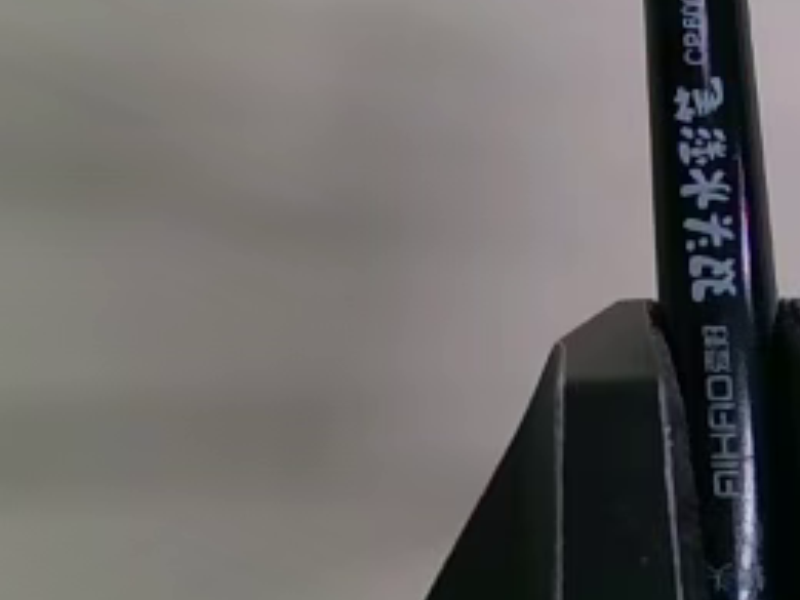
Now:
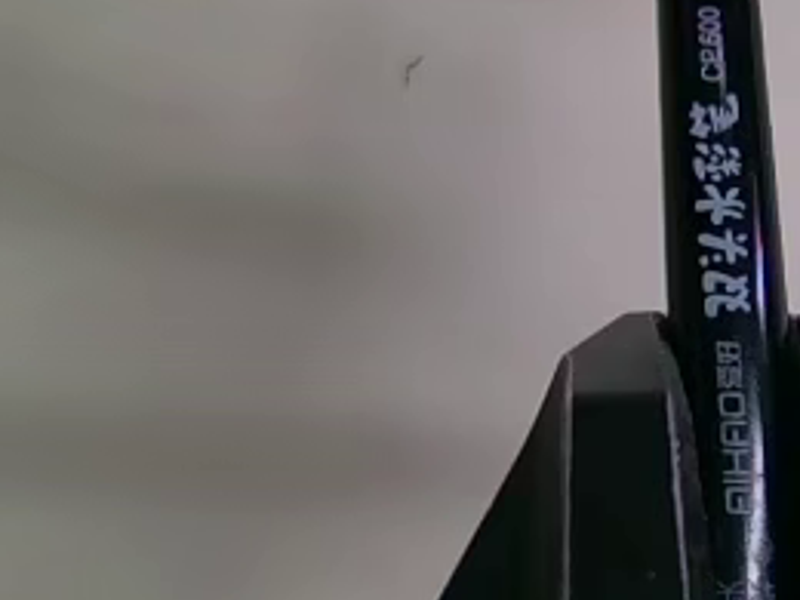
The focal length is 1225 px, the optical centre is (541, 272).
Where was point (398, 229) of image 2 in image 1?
[386, 93]
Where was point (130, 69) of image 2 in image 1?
out of view
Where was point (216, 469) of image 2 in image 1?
[231, 337]
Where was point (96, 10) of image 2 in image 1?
out of view
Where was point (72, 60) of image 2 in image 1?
out of view
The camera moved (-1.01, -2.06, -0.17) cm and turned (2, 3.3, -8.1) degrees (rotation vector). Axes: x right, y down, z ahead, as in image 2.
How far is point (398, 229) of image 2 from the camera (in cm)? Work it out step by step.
Match in image 1: (386, 93)
Lens distortion: small
Corrected for the turn = (386, 93) rotated by (-2, -3.3, 8.1) degrees = (339, 110)
Shift in y = 110 − 229 = -119 px
Pixels from centre = 110 − 272 = -162 px
Depth = (focal length × move down − pixels from centre × move ahead) ÷ shift = (1225 × (-2.06) − (-162) × (-0.17)) ÷ (-119) = (-2523.5 − 27.54) ÷ (-119) = -2551.04 ÷ (-119) = 21.4 cm
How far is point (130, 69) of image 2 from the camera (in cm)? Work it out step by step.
Match in image 1: out of view, so can't triangulate
Depth ≈ 18.3 cm
